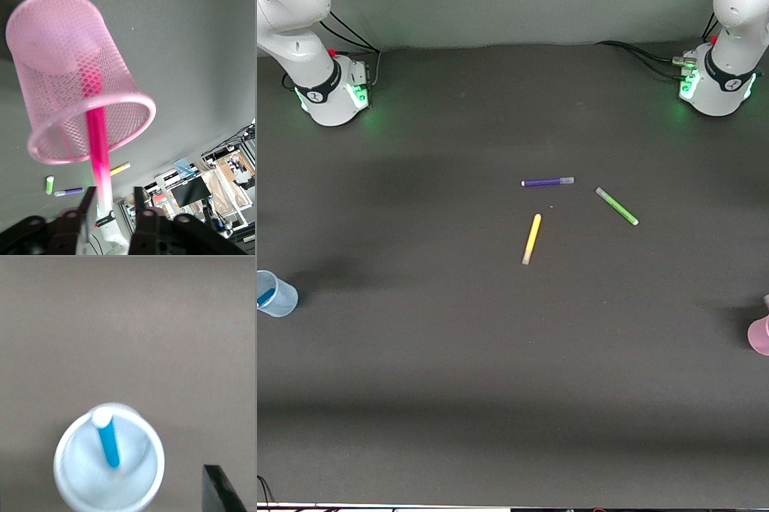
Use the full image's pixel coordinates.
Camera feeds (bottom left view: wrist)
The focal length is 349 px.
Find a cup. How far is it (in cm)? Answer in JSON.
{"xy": [132, 492], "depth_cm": 31.9}
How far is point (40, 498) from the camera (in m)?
0.38
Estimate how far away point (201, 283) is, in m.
0.40
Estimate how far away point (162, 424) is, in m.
0.39
